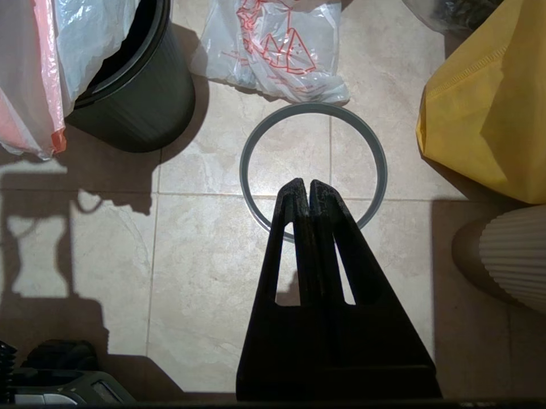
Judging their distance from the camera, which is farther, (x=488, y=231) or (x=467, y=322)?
(x=467, y=322)

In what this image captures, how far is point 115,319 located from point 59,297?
0.107 m

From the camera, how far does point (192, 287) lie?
2.062 ft

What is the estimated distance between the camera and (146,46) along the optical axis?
1.342 ft

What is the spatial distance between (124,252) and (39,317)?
180mm

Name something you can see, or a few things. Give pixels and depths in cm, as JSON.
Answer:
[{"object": "bin", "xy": [141, 96], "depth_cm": 46.1}, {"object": "floor", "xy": [85, 256], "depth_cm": 64.0}]

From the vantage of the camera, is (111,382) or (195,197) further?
(195,197)

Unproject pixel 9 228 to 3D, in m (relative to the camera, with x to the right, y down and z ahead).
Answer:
(-0.467, 0.041, 0.649)

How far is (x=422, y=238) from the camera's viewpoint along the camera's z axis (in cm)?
62.6

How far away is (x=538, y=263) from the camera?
413 millimetres

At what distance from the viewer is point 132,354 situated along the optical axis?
61.6cm

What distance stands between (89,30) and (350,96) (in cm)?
44.1

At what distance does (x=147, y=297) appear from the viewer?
62.8 cm

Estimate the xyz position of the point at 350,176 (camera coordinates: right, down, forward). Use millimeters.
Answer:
(135, -50, 641)

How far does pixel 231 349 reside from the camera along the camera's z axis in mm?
614

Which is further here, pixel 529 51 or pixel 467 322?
pixel 467 322

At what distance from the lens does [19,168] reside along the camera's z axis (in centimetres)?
66.1

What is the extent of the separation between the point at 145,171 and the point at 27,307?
309 mm
